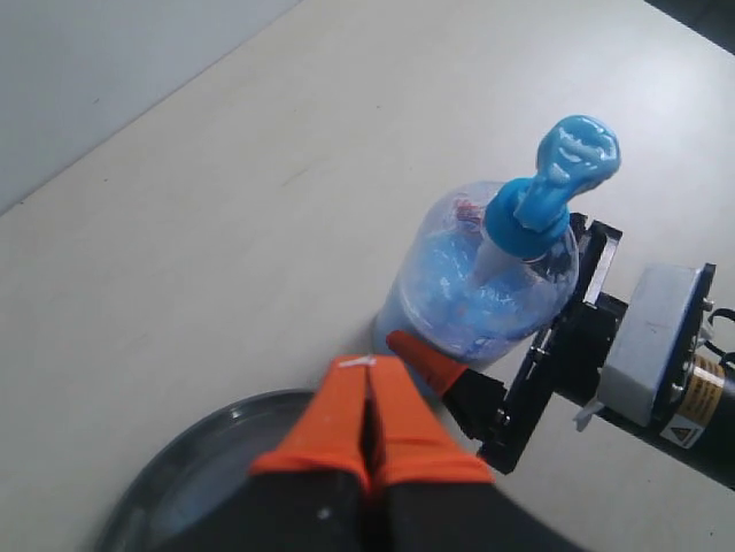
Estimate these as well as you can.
Q: Which is closer: point 371,250, point 299,438?
A: Between point 371,250 and point 299,438, the lens is nearest to point 299,438.
Q: Which is closer: point 714,329, point 115,523?
A: Between point 714,329 and point 115,523, the lens is nearest to point 115,523.
Q: Which is closer: point 244,515, point 378,225?
A: Between point 244,515 and point 378,225, the lens is nearest to point 244,515.
Q: what depth is point 203,116 at
(Unit: cm)
A: The camera's distance to point 203,116 comes out to 53.4cm.
Q: Kindly provide the distance between point 378,225 and point 371,250. (Unit: cm)
A: The distance separating point 378,225 and point 371,250 is roughly 2.5cm.
Q: Next, the distance between point 299,438 and point 714,329. (Unit: cm)
A: In the real scene, point 299,438 and point 714,329 are separated by 51.5cm, point to point.
Q: distance point 115,523 and point 203,116
(Unit: cm)
A: The Euclidean distance from point 115,523 to point 203,116 measures 34.4cm.
